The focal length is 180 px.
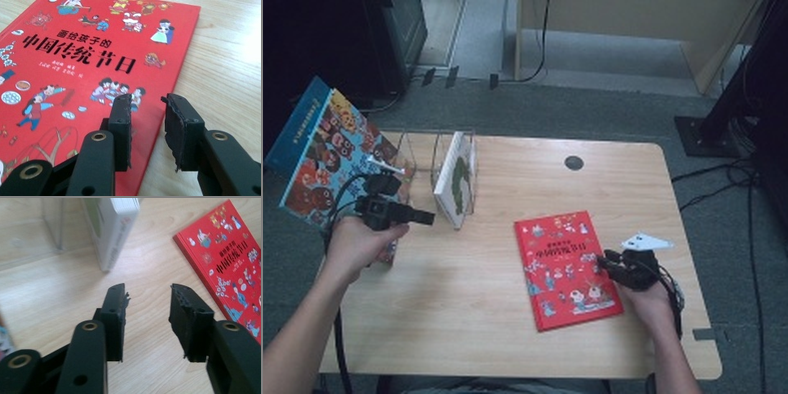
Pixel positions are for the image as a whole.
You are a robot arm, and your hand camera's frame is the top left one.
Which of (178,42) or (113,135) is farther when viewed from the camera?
(178,42)

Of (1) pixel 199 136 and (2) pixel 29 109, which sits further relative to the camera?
(2) pixel 29 109

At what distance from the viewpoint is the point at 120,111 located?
0.079 m

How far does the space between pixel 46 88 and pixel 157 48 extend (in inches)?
3.62

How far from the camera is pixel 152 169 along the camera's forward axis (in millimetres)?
108

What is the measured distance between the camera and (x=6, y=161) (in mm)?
109

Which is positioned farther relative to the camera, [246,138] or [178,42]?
[178,42]

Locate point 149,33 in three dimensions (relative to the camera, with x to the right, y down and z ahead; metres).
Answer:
(0.017, -0.057, 0.155)

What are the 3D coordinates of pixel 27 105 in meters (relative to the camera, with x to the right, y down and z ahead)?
(-0.074, 0.006, 0.128)

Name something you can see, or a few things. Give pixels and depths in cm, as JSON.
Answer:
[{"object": "red book", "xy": [63, 69], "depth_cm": 14.2}]

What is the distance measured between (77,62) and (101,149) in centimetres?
10.1

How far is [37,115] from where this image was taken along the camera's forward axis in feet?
0.404

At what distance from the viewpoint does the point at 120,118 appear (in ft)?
0.239

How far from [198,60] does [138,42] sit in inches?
2.08

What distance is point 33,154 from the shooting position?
0.359 ft

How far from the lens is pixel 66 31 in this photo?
0.167 metres

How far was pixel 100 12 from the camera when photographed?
17.7cm

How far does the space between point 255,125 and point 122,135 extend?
96 millimetres
